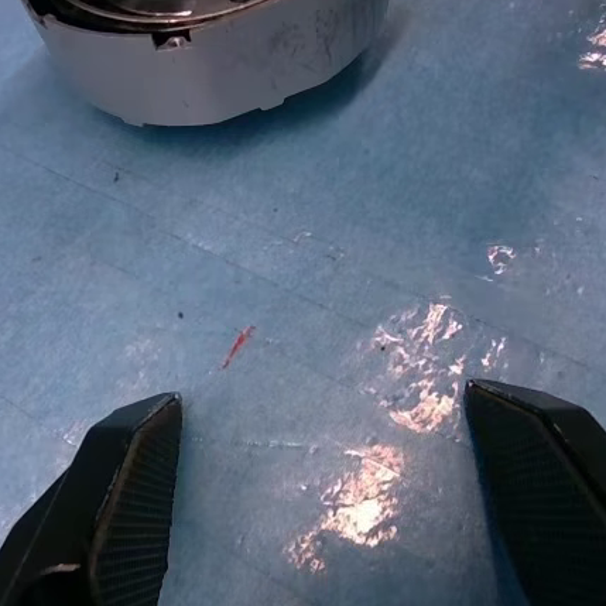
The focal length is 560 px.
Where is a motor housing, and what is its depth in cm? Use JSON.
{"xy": [201, 57], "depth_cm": 11.6}
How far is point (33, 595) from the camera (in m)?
0.061
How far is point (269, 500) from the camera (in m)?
0.102
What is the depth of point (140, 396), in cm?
11.4
